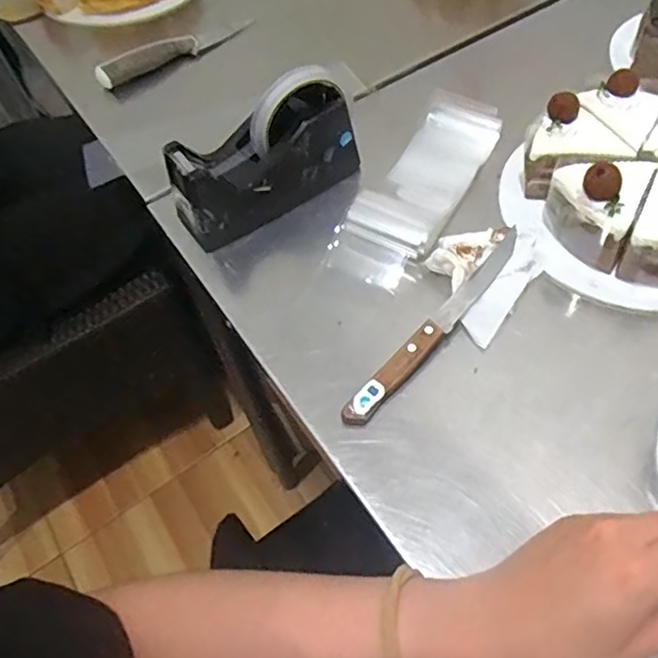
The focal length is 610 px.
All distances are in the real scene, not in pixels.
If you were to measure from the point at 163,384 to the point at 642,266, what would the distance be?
0.812 metres

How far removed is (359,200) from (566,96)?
185mm

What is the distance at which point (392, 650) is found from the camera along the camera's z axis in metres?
0.323

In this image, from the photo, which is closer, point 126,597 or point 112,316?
point 126,597

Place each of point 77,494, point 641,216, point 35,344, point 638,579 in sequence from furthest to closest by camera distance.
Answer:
1. point 77,494
2. point 35,344
3. point 641,216
4. point 638,579

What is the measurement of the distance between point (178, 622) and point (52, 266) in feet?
1.734

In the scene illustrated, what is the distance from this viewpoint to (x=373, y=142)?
1.754 feet

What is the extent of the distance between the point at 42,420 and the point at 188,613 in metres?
0.650

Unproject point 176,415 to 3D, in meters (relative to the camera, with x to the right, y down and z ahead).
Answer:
(-0.269, 0.149, 1.129)

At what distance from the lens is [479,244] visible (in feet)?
1.496

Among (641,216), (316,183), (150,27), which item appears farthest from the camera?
(150,27)

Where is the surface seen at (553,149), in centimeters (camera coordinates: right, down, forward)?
(18.0, -14.4, 46.1)

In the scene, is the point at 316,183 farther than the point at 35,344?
No

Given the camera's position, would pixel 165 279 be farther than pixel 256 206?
Yes

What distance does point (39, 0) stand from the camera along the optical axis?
692mm

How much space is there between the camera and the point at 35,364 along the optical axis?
83.3 centimetres

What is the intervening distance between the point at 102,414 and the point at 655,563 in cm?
87.4

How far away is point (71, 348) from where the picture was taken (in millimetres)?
852

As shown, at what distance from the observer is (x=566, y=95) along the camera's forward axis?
0.456m

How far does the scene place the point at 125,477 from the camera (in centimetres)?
113.9

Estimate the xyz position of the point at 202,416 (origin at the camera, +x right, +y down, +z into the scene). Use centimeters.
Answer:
(-22.9, 15.5, 116.0)

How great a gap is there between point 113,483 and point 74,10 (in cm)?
77.7

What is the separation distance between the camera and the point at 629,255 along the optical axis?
0.431 metres
